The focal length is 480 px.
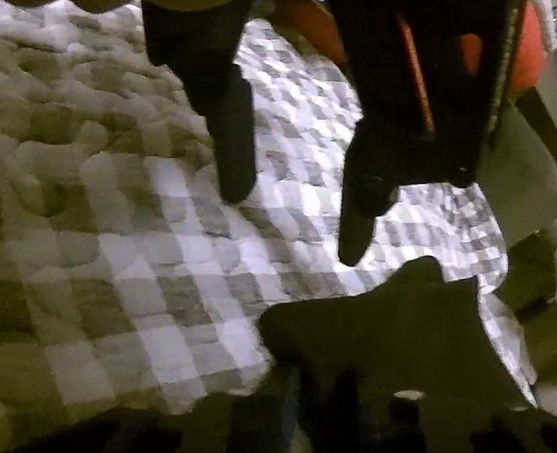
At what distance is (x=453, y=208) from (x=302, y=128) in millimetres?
362

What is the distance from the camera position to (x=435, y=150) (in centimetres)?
12.1

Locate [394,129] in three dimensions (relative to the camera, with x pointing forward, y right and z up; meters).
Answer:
(0.125, 0.031, 0.026)

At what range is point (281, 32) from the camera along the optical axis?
456mm

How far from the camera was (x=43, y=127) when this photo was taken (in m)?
0.147

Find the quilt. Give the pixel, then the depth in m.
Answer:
(19, 214), 0.125 m

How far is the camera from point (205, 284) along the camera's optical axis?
0.165 m

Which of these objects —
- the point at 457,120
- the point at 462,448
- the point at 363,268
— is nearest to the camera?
the point at 462,448

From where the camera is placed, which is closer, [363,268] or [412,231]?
[363,268]

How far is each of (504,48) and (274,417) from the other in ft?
0.305

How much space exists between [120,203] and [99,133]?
0.030 m

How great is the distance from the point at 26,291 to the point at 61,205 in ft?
0.109

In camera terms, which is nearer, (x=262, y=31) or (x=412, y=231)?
(x=412, y=231)

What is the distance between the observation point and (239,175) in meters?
0.193

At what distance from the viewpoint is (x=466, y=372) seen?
20.7 centimetres

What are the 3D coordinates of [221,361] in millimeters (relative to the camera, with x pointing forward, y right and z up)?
(149, -19, -43)

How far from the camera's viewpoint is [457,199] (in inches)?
24.81

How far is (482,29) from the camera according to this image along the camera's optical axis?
0.091 m

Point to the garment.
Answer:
[388,337]
